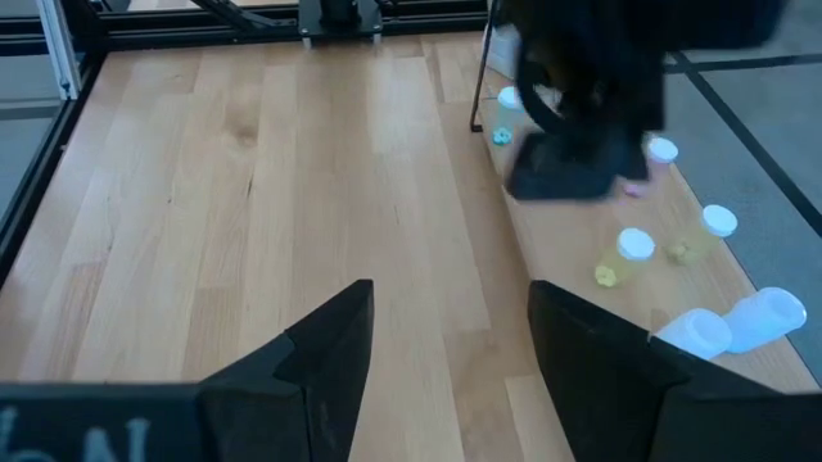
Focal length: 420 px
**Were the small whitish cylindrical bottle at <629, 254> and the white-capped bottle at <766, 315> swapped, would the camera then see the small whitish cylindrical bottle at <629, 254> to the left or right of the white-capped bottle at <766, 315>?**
right

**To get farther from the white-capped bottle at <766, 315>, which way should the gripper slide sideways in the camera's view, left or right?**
left

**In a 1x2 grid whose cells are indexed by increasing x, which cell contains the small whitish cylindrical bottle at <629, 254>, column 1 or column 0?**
column 1

